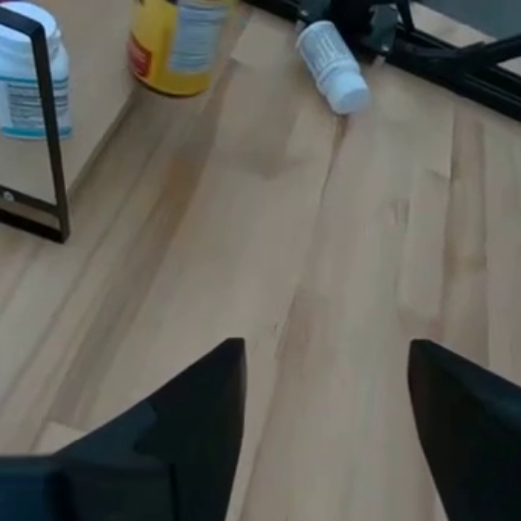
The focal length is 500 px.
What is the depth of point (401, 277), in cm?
46.3
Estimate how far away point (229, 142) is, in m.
0.483
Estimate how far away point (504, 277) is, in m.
0.505
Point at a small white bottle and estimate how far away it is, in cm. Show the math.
Location: (321, 45)
Edges: (315, 77), (353, 57)
Size in pixels = sqrt((353 - 315)^2 + (77 - 57)^2) = 43 px
True size ≈ 4.6 cm
Depth = focal length * true size / size in pixels = 500 * 4.6 / 43 = 53.5 cm
